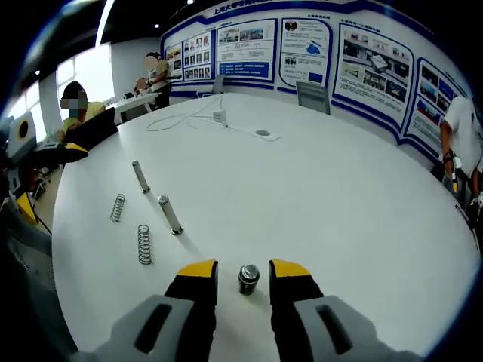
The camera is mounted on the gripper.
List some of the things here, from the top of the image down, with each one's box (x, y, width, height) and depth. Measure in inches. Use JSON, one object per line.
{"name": "gray office chair", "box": [197, 75, 28, 23], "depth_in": 89.3}
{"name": "gray office chair", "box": [296, 81, 35, 34], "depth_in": 45.1}
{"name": "gray office chair", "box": [121, 104, 27, 19], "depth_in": 86.2}
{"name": "white power strip", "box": [213, 109, 13, 16], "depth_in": 18.4}
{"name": "metal cylinder", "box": [132, 161, 18, 32], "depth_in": 8.0}
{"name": "metal spring", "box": [110, 194, 15, 28], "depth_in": 8.2}
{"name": "metal cylinder", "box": [158, 195, 25, 40], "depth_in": 5.8}
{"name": "metal spring", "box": [137, 225, 15, 40], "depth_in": 6.0}
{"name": "metal cylinder", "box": [238, 265, 22, 31], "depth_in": 3.8}

